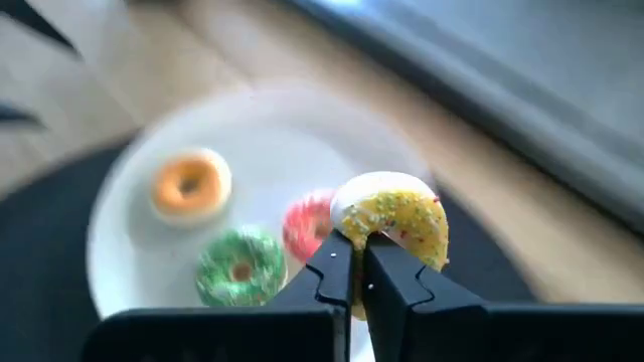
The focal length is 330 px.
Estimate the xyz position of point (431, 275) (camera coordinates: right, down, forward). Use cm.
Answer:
(2.3, 2.0, 7.0)

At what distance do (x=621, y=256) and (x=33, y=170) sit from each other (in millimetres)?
406

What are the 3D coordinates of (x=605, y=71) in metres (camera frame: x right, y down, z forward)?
(0.282, -0.112, 0.326)

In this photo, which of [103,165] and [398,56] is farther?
[398,56]

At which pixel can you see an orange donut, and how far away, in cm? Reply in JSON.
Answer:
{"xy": [191, 186], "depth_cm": 20.4}

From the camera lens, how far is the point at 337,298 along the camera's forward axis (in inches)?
2.39

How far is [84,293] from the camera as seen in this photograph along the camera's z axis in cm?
18.5

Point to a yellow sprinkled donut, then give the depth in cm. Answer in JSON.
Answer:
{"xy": [404, 217], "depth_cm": 9.7}

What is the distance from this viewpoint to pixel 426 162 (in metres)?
0.248

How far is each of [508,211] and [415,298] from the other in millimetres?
204

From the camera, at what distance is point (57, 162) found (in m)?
0.228

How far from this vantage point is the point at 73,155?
0.232 meters

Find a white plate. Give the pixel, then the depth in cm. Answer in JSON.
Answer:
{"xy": [132, 201], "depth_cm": 20.2}

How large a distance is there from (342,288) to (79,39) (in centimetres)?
35.9

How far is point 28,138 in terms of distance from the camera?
0.779 ft

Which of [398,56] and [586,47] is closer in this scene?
[398,56]

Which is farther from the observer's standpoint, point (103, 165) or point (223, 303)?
point (103, 165)

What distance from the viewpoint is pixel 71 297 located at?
0.602 feet

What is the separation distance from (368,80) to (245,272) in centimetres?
19.8

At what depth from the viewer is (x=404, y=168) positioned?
0.219 m
